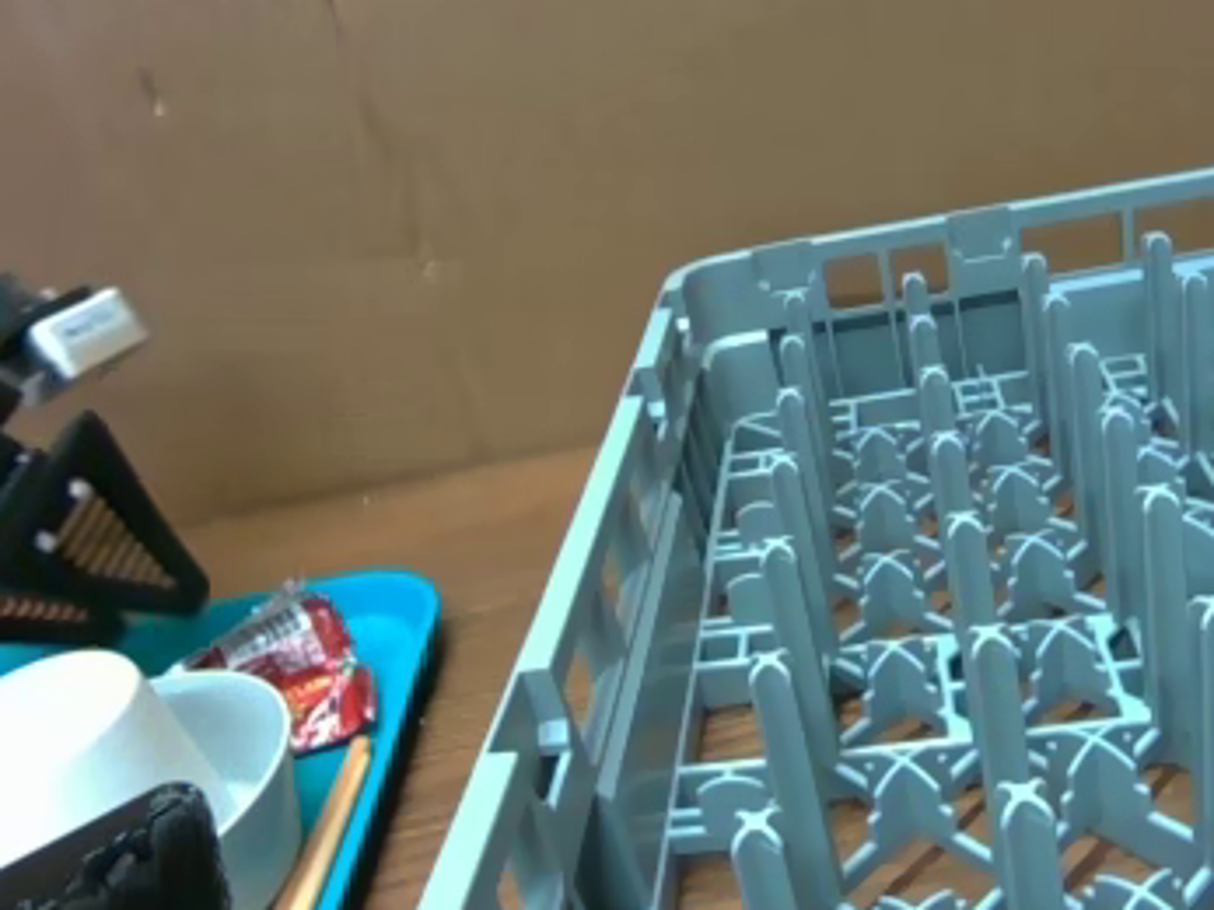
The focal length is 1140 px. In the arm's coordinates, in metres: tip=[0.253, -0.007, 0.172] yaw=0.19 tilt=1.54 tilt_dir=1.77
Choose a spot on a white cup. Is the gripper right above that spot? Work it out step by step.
White cup: pixel (64, 736)
Going straight down, the gripper lands: below the image
Gap right in the image ≈ -0.220 m
Gap up in the image ≈ 0.173 m
Image right, in the arm's axes = (cos(yaw), sin(yaw)) = (cos(0.19), sin(0.19)) = (0.982, 0.189)
Image up, in the arm's axes = (-sin(yaw), cos(yaw)) = (-0.189, 0.982)
Move = gap right × image right + gap up × image up = -0.220 × (0.982, 0.189) + 0.173 × (-0.189, 0.982) = (-0.249, 0.128) m
Target = tip + move = (0.253, -0.007) + (-0.249, 0.128) = (0.004, 0.121) m
Length of the move = √((-0.249)² + 0.128²) = 0.280 m
Lined up (within 0.02 m)? 0.280 ≥ 0.02, so no
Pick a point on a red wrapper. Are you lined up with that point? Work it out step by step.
Red wrapper: pixel (292, 645)
Going straight down, the gripper lands: below the image
Gap right in the image ≈ -0.208 m
Gap up in the image ≈ 0.268 m
Image right, in the arm's axes = (cos(yaw), sin(yaw)) = (cos(0.19), sin(0.19)) = (0.982, 0.189)
Image up, in the arm's axes = (-sin(yaw), cos(yaw)) = (-0.189, 0.982)
Move = gap right × image right + gap up × image up = -0.208 × (0.982, 0.189) + 0.268 × (-0.189, 0.982) = (-0.255, 0.224) m
Target = tip + move = (0.253, -0.007) + (-0.255, 0.224) = (-0.002, 0.217) m
Length of the move = √((-0.255)² + 0.224²) = 0.339 m
Lined up (within 0.02 m)? 0.339 ≥ 0.02, so no
